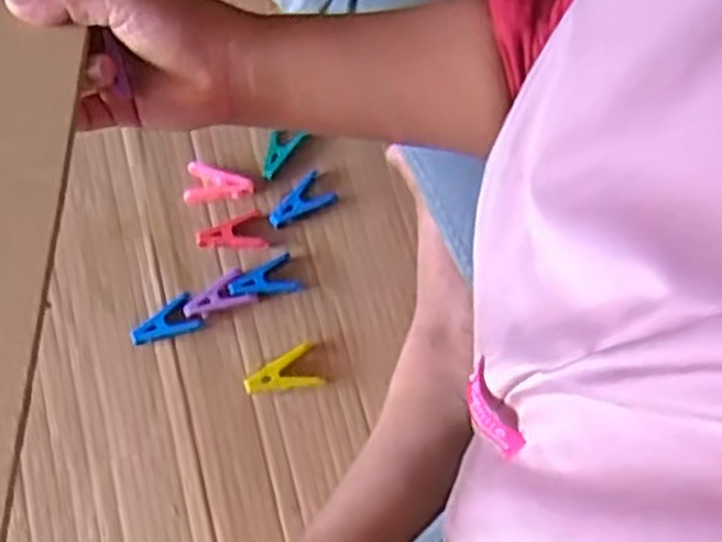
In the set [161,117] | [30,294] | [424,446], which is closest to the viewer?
[30,294]

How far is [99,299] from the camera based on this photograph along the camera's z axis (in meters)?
0.643

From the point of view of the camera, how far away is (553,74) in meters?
0.328

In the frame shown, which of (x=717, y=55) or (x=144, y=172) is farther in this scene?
(x=144, y=172)

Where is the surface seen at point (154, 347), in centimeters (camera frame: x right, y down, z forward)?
(-15.1, 5.6, 63.0)

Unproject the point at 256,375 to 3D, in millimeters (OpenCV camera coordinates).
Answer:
(-74, 75, 618)

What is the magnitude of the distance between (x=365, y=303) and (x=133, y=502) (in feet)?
0.722

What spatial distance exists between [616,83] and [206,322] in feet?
1.323

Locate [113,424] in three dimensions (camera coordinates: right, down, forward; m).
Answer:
(-0.177, 0.110, 0.611)

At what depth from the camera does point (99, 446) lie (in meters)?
0.605

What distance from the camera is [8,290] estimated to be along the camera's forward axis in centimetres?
35.7

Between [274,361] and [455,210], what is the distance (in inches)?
6.64

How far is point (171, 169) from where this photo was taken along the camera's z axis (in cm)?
67.0

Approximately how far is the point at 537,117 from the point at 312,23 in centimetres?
16.3

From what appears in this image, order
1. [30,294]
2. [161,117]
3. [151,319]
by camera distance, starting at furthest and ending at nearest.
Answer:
[151,319] > [161,117] > [30,294]

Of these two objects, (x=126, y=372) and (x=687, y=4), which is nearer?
(x=687, y=4)

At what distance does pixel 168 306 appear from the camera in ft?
2.043

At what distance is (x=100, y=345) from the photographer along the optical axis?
2.072 ft

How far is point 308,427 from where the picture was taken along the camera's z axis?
620mm

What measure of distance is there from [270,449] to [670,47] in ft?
1.381

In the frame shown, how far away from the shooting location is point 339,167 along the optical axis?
2.259 ft

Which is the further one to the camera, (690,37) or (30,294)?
(30,294)

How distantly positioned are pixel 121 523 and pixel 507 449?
33.4 centimetres
